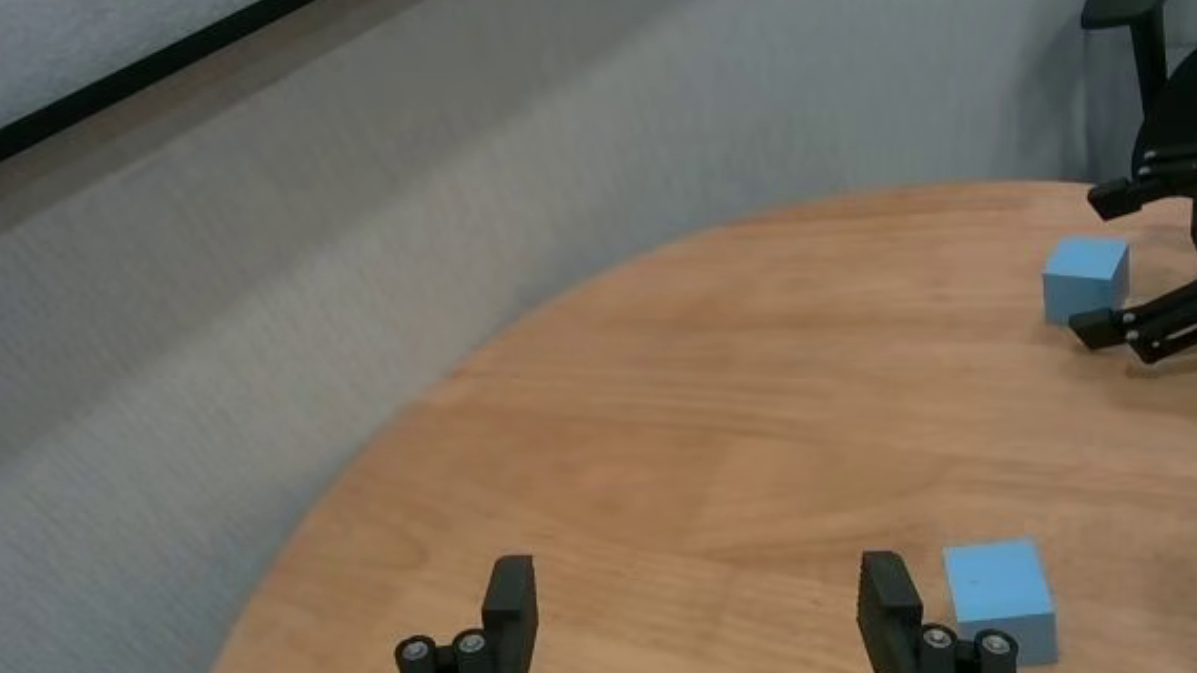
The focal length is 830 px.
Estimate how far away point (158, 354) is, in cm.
43.6
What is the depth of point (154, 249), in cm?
42.5
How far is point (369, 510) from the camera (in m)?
0.47
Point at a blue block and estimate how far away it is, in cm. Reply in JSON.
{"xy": [998, 581], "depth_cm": 27.4}
